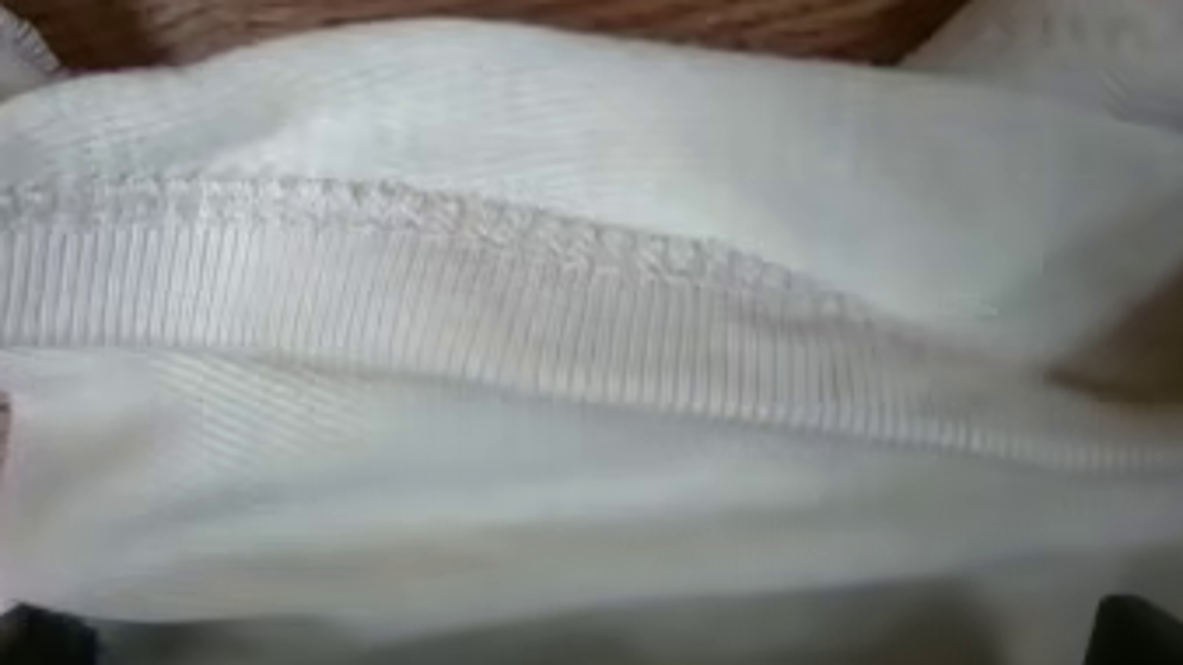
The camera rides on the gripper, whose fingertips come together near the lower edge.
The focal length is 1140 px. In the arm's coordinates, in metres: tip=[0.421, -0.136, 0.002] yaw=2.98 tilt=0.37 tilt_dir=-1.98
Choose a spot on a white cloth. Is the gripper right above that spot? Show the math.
White cloth: pixel (638, 390)
Where the gripper would land: (580, 619)
Gap right in the image ≈ 0.004 m
Gap up in the image ≈ 0.023 m
Image right, in the arm's axes = (cos(yaw), sin(yaw)) = (cos(2.98), sin(2.98)) = (-0.987, 0.161)
Image up, in the arm's axes = (-sin(yaw), cos(yaw)) = (-0.161, -0.987)
Move = gap right × image right + gap up × image up = 0.004 × (-0.987, 0.161) + 0.023 × (-0.161, -0.987) = (-0.008, -0.022) m
New position = tip + move = (0.421, -0.136) + (-0.008, -0.022) = (0.413, -0.158) m
Distance to move = √((-0.008)² + (-0.022)²) = 0.023 m
Lined up (within 0.02 m)? 0.023 ≥ 0.02, so no
